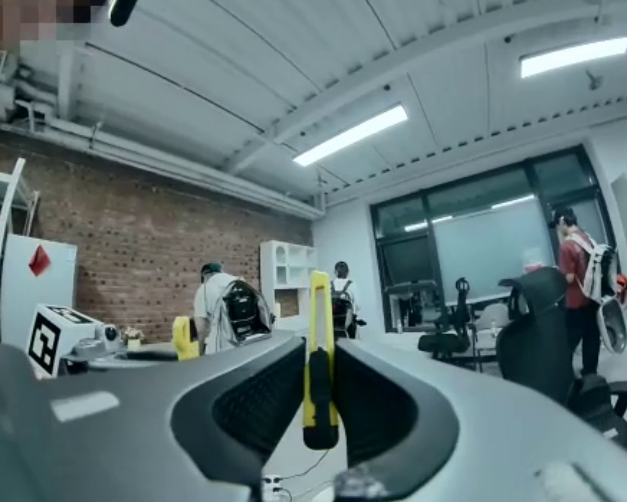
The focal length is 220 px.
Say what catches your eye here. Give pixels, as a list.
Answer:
- utility knife [317,364]

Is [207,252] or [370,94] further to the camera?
[207,252]

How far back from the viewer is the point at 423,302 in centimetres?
305.7

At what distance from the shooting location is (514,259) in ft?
7.619

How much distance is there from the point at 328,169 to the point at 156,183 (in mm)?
2258

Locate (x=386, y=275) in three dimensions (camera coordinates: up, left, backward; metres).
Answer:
(-0.415, -1.199, -3.474)

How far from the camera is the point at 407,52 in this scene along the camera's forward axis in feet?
3.763

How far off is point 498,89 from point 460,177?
5.078 ft

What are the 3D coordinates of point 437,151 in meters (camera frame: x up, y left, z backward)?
(1.395, -1.771, -2.619)

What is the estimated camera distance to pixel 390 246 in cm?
347.4

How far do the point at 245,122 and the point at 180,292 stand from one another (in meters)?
1.938

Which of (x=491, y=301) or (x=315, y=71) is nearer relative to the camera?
(x=315, y=71)

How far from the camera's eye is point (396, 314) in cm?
330.4

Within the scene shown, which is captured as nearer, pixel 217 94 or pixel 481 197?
pixel 217 94

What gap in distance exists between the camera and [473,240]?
2.685 meters

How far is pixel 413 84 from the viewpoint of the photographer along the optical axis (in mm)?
1534

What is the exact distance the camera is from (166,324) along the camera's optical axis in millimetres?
1989

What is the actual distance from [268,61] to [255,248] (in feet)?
7.625
